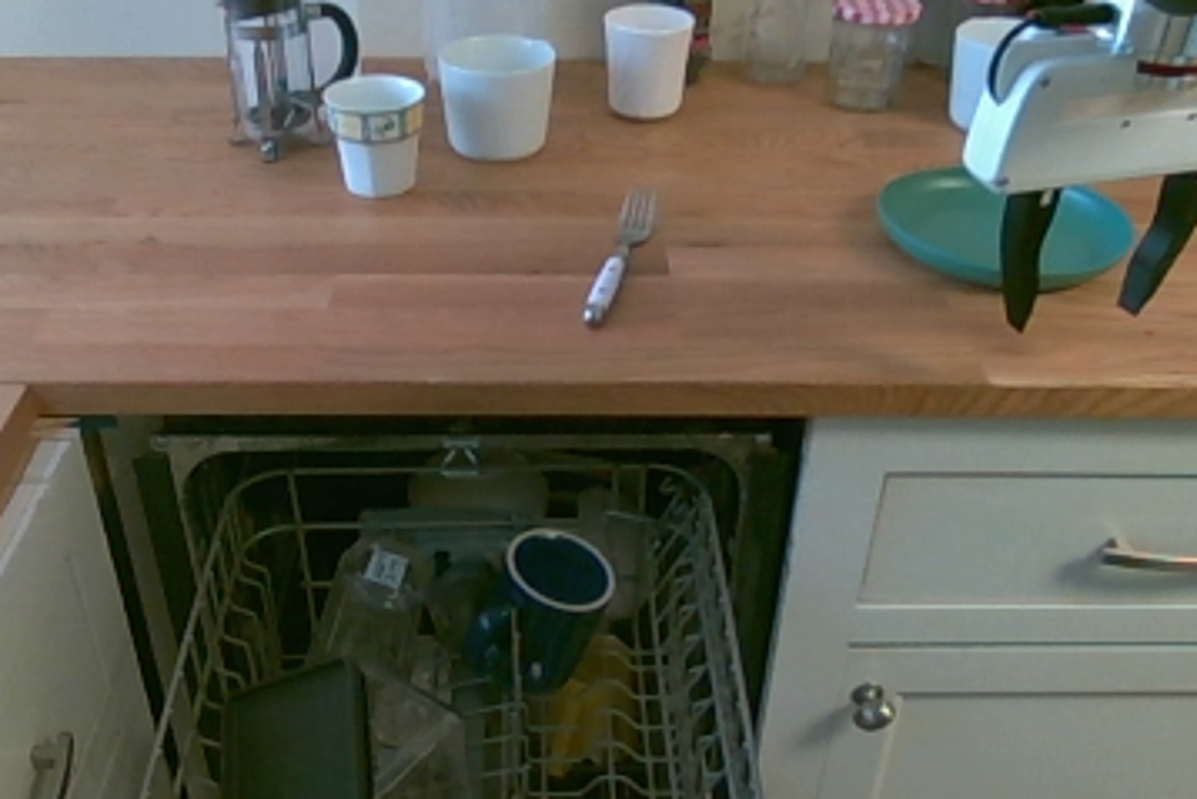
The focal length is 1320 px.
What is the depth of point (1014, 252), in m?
0.784
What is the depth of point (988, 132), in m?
0.721
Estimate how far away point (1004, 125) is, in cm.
70.9
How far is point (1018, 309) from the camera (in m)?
0.800
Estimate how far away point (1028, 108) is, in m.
0.704
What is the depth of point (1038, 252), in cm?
77.4
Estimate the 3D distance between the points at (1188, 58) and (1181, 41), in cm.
1.0
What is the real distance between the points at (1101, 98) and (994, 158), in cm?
6.6
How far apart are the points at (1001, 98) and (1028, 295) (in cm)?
13.2
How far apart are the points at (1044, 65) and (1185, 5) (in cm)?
11.8
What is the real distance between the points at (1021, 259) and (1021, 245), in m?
0.008
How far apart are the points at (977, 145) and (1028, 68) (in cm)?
4.8
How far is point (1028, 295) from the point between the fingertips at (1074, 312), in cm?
5.4
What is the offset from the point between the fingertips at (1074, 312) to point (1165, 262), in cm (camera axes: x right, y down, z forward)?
4.7, -2.8, -1.9
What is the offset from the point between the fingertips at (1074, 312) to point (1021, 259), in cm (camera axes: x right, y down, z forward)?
-5.1, -2.4, -4.5
